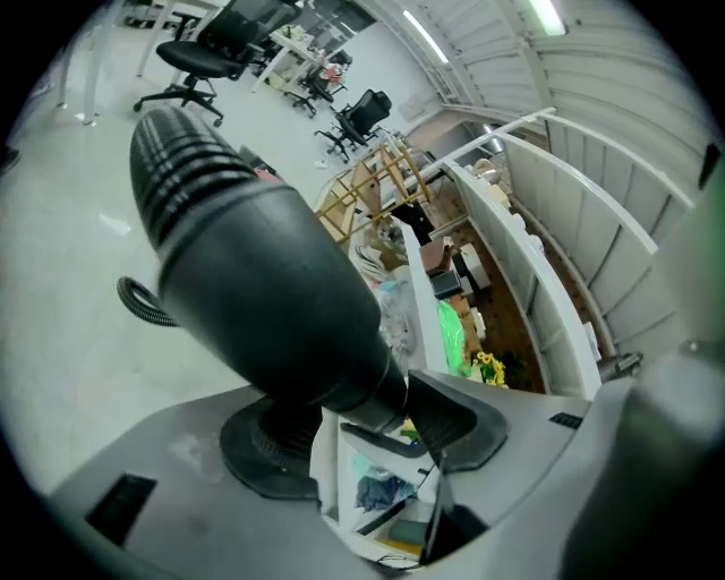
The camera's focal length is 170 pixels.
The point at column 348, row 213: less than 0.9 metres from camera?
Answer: No
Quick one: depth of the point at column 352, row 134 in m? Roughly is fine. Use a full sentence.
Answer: From the lens, the point at column 352, row 134 is about 1.9 metres away.
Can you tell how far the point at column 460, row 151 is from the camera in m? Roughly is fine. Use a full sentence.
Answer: The depth at the point at column 460, row 151 is 0.9 metres.
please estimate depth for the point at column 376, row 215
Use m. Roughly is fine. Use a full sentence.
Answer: Seen from the camera, the point at column 376, row 215 lies at a depth of 1.1 metres.
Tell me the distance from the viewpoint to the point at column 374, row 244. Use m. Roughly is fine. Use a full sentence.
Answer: Relative to the camera, the point at column 374, row 244 sits at a depth of 1.2 metres.
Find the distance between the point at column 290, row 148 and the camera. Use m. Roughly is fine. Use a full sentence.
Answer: The depth of the point at column 290, row 148 is 1.3 metres.
